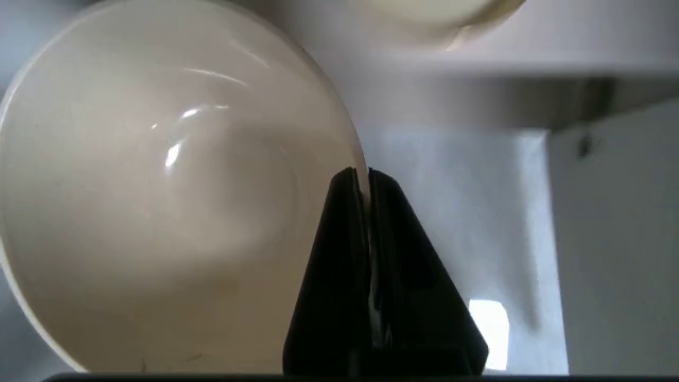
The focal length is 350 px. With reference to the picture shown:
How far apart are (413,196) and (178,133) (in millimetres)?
531

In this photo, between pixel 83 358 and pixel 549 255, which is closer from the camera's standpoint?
pixel 83 358

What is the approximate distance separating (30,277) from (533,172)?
0.669 m

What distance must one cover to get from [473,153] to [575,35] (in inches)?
15.34

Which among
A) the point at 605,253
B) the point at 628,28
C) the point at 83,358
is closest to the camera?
the point at 83,358

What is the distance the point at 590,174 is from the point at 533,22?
22.9 cm

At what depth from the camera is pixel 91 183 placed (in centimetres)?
16.0

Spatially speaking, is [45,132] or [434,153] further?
[434,153]

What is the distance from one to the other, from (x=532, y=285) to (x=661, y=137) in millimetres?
410

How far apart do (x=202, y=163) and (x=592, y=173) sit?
0.418 m

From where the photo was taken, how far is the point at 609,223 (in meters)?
0.365

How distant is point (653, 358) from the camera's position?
318 mm

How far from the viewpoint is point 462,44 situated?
267 mm

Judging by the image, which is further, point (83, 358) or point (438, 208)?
point (438, 208)

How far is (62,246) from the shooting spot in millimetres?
153

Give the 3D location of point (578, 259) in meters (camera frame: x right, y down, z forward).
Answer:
(0.308, 0.089, 0.442)

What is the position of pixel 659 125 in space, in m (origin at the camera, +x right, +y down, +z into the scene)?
(0.265, -0.053, 0.284)

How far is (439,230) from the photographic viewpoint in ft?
2.121

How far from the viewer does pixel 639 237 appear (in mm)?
320

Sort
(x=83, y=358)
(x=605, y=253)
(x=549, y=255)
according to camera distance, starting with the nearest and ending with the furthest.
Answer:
(x=83, y=358)
(x=605, y=253)
(x=549, y=255)

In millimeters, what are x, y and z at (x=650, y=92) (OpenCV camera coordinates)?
(267, -84, 294)

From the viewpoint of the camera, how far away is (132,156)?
0.167 m

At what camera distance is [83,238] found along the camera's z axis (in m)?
0.159
